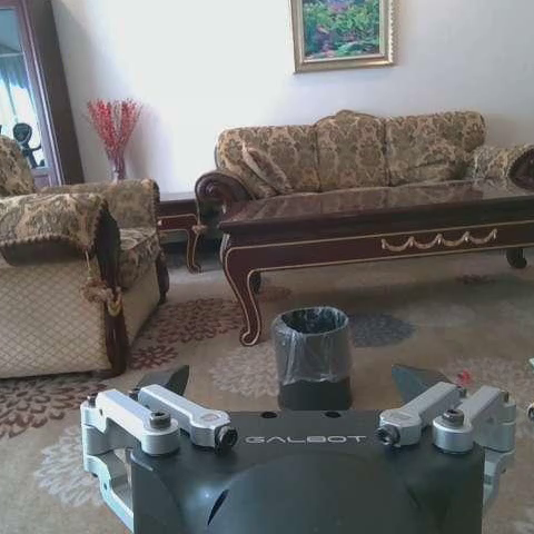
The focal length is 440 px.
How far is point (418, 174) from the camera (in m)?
3.172
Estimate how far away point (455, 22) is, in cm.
338.2
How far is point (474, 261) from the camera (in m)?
2.653
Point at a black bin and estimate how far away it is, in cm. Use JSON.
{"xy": [313, 344], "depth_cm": 117.5}
